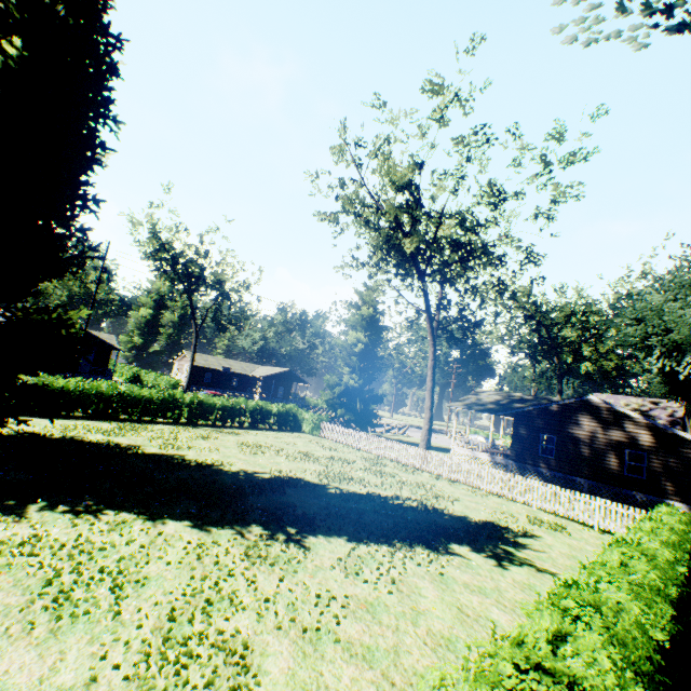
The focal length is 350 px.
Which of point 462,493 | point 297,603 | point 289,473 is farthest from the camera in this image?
point 462,493

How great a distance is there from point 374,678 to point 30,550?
6781 millimetres

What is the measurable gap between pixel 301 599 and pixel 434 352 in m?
19.8

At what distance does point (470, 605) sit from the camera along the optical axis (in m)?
7.49

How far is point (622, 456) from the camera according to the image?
22.2 m

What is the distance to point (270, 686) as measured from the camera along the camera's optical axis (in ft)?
15.3

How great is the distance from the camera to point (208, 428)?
24531mm

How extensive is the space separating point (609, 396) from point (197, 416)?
6479cm

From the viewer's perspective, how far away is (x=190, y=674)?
15.2 ft

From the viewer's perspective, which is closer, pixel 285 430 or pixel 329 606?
pixel 329 606

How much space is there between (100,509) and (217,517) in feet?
9.64

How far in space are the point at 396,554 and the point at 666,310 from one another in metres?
27.9

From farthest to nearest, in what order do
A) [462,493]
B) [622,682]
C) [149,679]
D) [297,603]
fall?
[462,493]
[297,603]
[149,679]
[622,682]

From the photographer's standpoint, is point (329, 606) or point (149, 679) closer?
point (149, 679)

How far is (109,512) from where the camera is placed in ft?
29.3

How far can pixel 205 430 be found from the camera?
22.8 metres

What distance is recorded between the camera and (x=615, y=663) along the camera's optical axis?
152 inches

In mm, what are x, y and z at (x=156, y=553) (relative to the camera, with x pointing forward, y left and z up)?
(7410, 4064, -4458)

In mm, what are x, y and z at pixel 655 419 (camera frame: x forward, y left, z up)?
(51000, -45820, -10917)

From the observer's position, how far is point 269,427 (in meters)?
29.5

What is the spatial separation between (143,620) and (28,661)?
137cm

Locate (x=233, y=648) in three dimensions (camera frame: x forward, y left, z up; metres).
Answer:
(5.20, 1.68, -4.56)

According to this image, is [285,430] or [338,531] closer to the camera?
[338,531]
